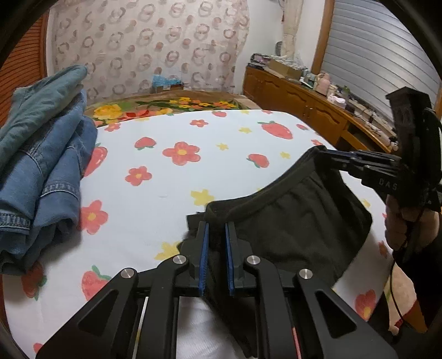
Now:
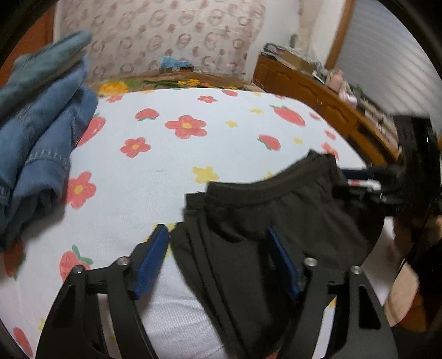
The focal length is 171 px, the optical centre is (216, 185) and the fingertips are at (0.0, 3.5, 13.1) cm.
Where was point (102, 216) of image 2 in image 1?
[116, 239]
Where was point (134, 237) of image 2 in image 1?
[147, 254]
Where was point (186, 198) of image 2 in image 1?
[187, 220]
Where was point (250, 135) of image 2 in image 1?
[240, 155]
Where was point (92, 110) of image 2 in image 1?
[93, 140]
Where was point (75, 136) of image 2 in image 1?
[82, 168]
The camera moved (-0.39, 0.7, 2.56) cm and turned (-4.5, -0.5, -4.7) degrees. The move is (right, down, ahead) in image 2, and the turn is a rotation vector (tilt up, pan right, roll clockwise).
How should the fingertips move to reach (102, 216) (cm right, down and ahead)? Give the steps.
In image 1: (116, 239)
Lens distortion: too large to triangulate
Depth by eye ≈ 11.3 cm
Right of the camera ≈ -9.2 cm
Down from the camera ≈ 2.5 cm
Offset = (right, down, depth) - fingertips = (-9.2, 2.5, 11.3) - (0.0, 3.5, 13.1) = (-9.2, -1.0, -1.8) cm
Would closing now pinch that exact spot? no
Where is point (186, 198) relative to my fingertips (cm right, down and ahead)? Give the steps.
In image 1: (187, 220)
Lens distortion: small
Without the rotation = (187, 220) rotated by (4.5, 0.5, 4.7) degrees = (187, 204)
Disparity in y = 204 - 198 = 6 px, too small to triangulate
Depth by eye ≈ 13.1 cm
Right of the camera = (x - centre x) · depth / focal length = (186 - 216) · 13.1 / 171 = -2.3 cm
Down from the camera = (y - centre y) · depth / focal length = (198 - 185) · 13.1 / 171 = 1.0 cm
Offset = (right, down, depth) - fingertips = (-2.3, 1.0, 13.1) - (0.0, 3.5, 13.1) = (-2.3, -2.5, 0.0) cm
Would closing now pinch that exact spot? no
